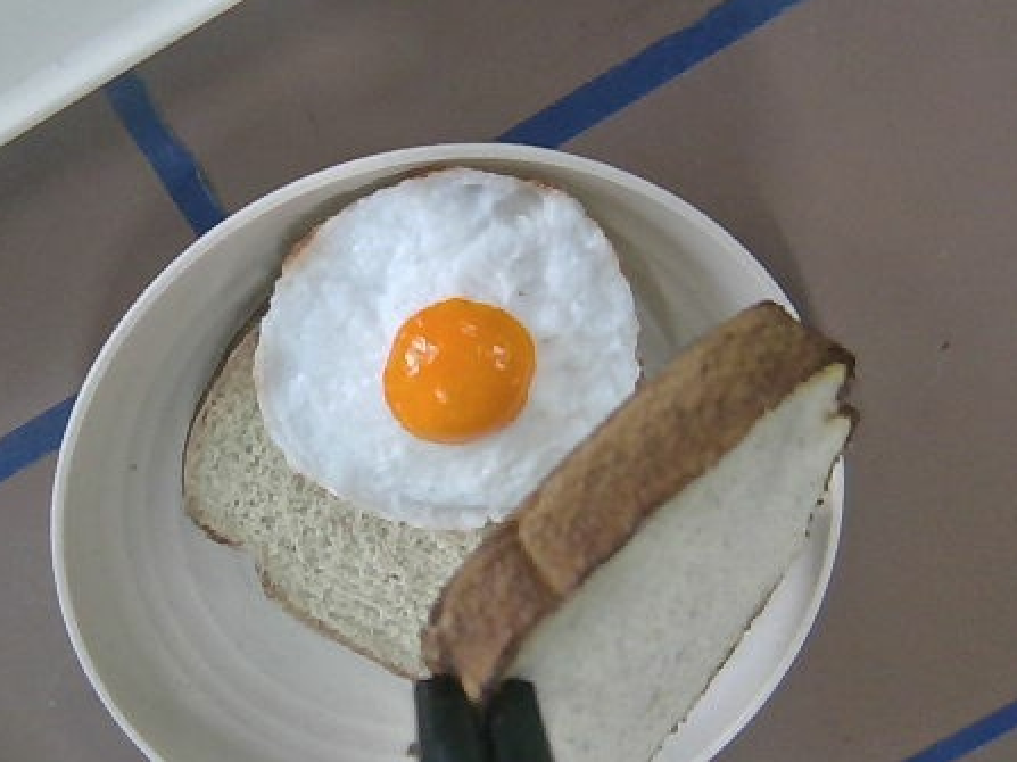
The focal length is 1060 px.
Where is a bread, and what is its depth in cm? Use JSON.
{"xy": [622, 585], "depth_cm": 15.6}
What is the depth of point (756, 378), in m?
0.16
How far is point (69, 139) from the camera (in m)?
0.25
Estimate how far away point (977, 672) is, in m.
0.32
